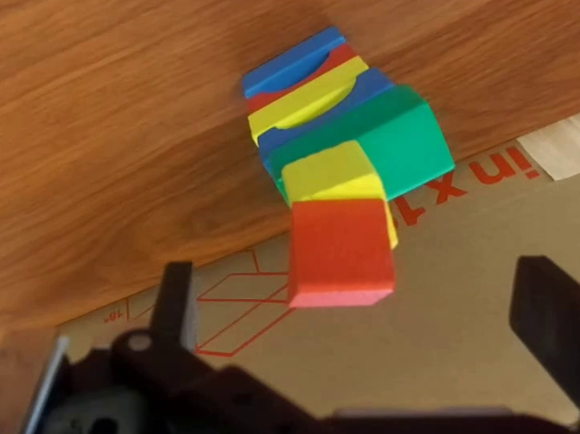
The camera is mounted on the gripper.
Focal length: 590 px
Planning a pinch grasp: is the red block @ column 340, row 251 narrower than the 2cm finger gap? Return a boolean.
false

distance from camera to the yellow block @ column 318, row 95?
about 27.1cm

